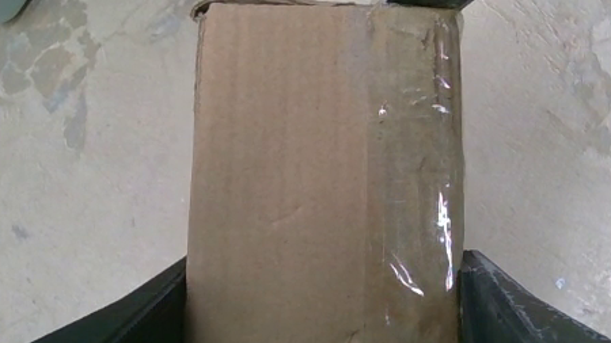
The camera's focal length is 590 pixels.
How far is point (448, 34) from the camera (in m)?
0.133
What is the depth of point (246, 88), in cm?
12.8
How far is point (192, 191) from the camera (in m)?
0.125
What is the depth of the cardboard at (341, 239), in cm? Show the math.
Actual size ≈ 5.7 cm
Edges: (189, 240), (459, 239)
Size in pixels = √((459 − 189)² + (240 − 239)²) = 270 px
Depth = focal length × actual size ÷ size in pixels = 590 × 5.7 ÷ 270 = 12.5 cm
